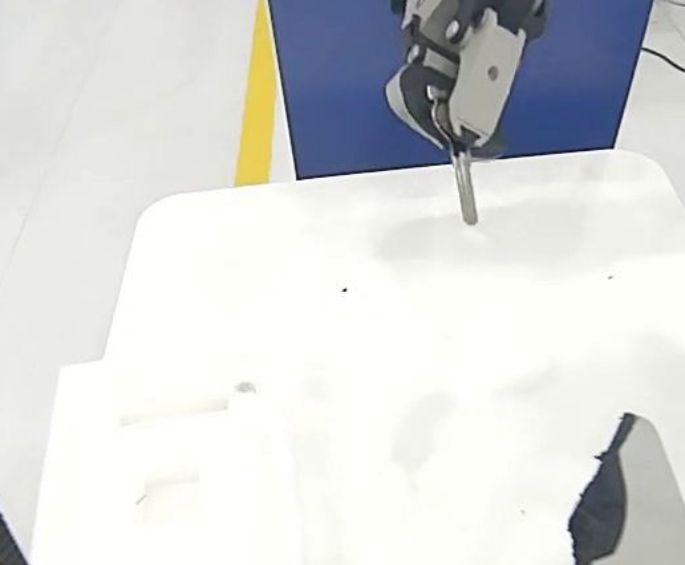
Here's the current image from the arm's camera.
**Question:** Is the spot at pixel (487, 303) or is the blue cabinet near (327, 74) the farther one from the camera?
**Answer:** Comparing how far the spot at pixel (487, 303) and the blue cabinet near (327, 74) are from the camera, the farther is the blue cabinet near (327, 74).

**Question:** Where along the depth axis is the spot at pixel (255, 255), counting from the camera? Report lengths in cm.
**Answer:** The spot at pixel (255, 255) is at a depth of 70.1 cm.

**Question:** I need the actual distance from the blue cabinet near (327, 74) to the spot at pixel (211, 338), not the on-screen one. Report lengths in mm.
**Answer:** The blue cabinet near (327, 74) and the spot at pixel (211, 338) are 353 mm apart.

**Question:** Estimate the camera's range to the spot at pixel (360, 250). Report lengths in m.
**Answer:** The spot at pixel (360, 250) sits 0.691 m from the camera.

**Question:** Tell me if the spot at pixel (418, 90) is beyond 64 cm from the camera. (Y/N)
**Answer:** N.

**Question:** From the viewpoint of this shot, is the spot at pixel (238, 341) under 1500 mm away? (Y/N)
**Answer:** Y.

